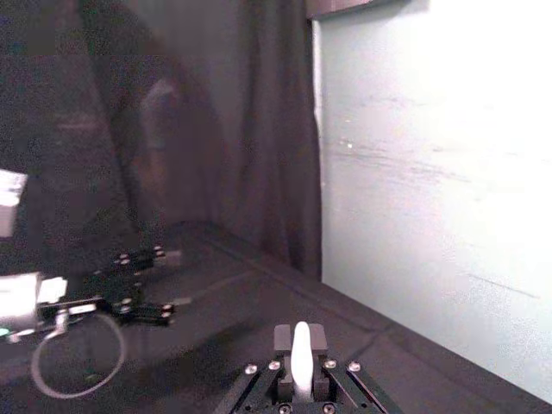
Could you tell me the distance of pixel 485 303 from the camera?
67.8cm

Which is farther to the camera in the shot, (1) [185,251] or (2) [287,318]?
(1) [185,251]

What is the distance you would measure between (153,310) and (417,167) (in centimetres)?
59.4

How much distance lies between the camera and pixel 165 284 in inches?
23.88

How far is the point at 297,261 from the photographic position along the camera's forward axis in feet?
3.238

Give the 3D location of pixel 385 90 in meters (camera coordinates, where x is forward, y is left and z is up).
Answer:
(0.733, -0.237, 0.254)

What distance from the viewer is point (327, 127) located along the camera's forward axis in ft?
2.904

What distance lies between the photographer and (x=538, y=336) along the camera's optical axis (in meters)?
0.620

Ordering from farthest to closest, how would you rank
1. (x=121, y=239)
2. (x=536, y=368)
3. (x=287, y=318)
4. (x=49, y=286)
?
(x=121, y=239), (x=536, y=368), (x=287, y=318), (x=49, y=286)

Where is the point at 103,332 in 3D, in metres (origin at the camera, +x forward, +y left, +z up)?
(0.487, 0.248, -0.181)

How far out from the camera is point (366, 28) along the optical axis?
727mm

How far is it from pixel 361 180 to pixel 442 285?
11.73 inches

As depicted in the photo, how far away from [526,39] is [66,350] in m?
0.820

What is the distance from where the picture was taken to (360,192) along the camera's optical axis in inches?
33.56

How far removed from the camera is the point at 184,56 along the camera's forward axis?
767 millimetres

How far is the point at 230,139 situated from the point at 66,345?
566 millimetres

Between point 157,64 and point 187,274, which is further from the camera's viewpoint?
point 157,64
